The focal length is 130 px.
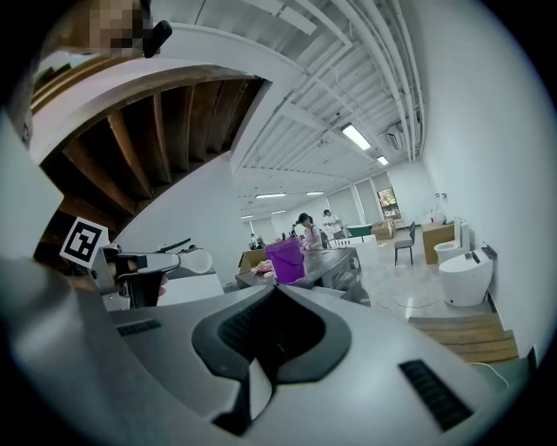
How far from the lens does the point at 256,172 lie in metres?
3.00

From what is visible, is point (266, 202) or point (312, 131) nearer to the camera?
point (312, 131)

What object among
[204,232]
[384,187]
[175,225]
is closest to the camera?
[175,225]

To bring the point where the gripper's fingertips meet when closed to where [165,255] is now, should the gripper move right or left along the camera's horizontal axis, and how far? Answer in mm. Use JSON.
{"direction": "left", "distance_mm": 188}

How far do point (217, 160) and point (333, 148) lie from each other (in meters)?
2.62

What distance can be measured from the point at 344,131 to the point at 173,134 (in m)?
2.20

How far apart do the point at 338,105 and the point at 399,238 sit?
4.38m

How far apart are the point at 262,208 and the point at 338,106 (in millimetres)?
3944

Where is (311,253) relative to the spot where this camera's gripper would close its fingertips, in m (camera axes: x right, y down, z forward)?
(0.245, 0.190, 0.844)

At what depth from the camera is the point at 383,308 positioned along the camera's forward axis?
1287 mm

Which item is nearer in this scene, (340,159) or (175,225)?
(175,225)

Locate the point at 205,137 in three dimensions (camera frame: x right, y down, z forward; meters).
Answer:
(-0.811, -0.921, 1.193)

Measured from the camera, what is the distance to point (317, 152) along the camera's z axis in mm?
2852

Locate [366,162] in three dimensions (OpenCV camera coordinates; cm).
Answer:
(304.9, -203.0, 385.8)

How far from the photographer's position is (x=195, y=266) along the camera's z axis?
0.724ft

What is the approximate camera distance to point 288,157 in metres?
2.85

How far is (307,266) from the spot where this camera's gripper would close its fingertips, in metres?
0.61

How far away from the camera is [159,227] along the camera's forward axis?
4.094ft

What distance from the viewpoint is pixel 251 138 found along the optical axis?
1.65 metres

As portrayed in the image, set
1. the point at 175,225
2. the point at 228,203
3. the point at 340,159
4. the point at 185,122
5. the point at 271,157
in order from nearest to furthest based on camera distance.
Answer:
the point at 185,122, the point at 175,225, the point at 228,203, the point at 271,157, the point at 340,159

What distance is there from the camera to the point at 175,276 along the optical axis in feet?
1.09

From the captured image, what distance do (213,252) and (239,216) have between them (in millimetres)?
658

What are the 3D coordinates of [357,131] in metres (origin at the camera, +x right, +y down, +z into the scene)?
(1.251, -1.439, 1.682)

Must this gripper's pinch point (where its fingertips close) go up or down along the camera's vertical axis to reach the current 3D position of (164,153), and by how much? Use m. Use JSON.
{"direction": "up", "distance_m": 0.657}

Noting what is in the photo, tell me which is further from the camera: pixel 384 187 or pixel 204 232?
pixel 384 187

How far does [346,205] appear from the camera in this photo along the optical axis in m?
4.65

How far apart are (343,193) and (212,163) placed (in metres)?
4.48
